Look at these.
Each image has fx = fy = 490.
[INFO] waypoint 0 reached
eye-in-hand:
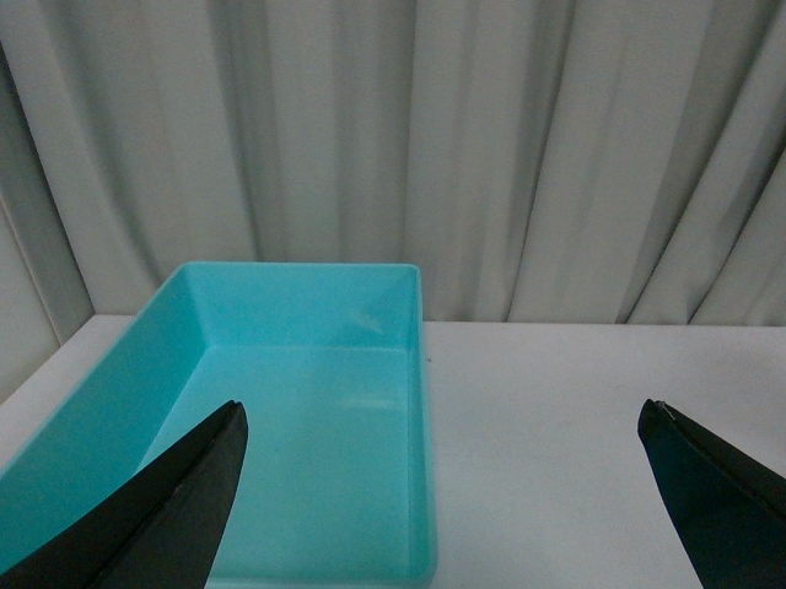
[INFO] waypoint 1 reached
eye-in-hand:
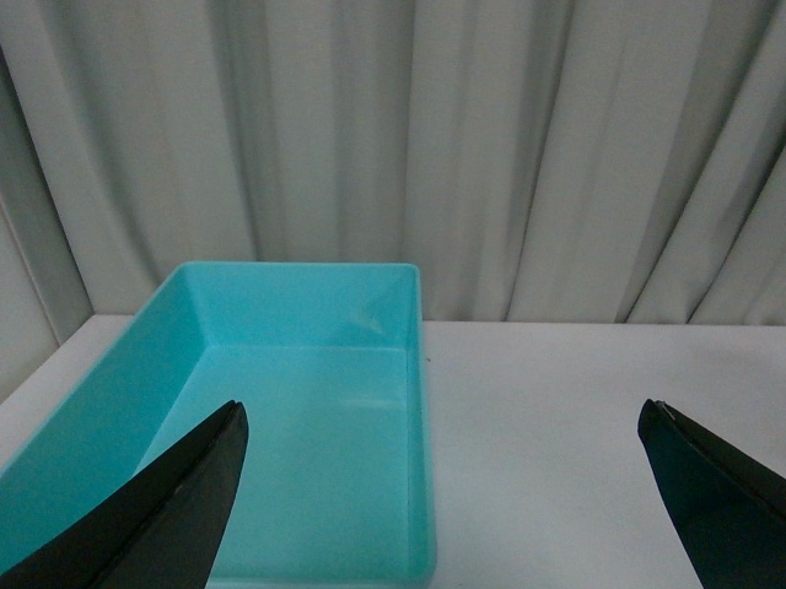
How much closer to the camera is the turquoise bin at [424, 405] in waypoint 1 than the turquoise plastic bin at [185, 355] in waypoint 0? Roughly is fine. 17 centimetres.
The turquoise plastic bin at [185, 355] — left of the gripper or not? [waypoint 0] Yes.
